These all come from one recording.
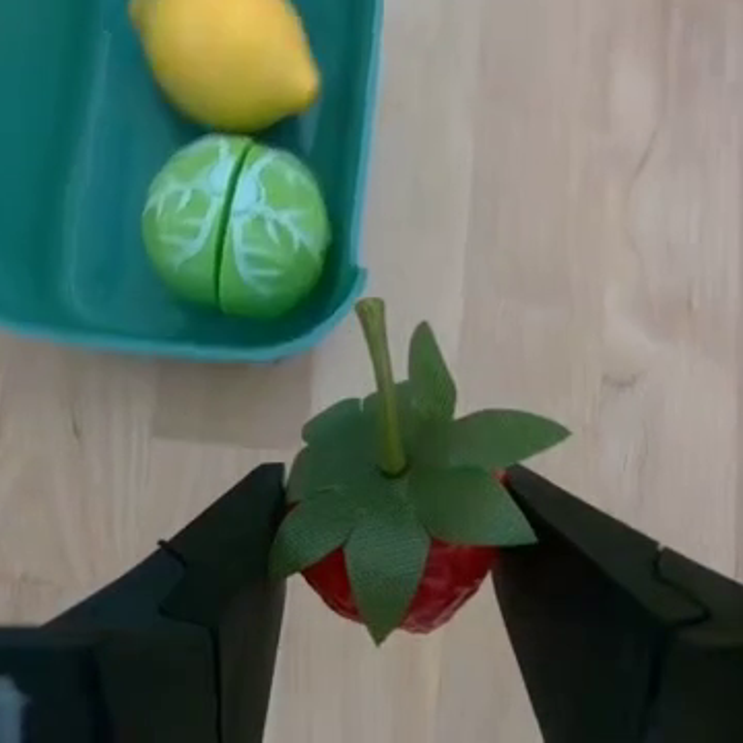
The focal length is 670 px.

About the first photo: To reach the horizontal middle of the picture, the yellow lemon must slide right.
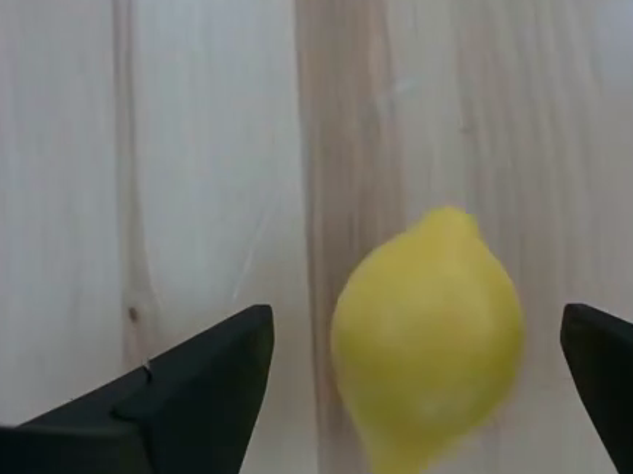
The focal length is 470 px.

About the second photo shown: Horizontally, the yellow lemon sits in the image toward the right.
